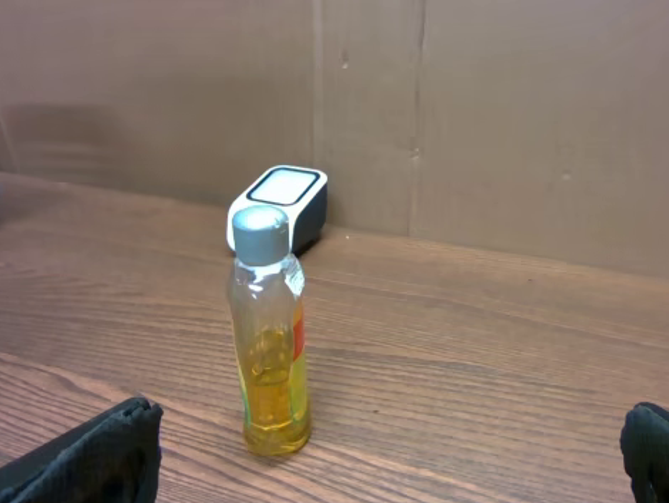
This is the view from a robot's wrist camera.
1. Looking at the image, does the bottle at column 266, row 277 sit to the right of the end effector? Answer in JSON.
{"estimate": false}
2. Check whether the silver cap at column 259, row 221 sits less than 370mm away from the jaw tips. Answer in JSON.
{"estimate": true}
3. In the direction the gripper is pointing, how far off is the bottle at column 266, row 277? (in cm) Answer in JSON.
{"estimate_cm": 16.2}
